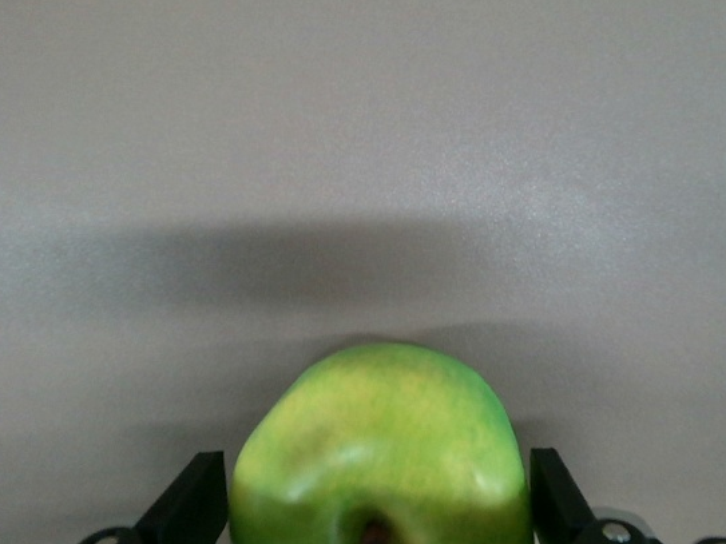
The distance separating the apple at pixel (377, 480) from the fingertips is 0.046 meters.
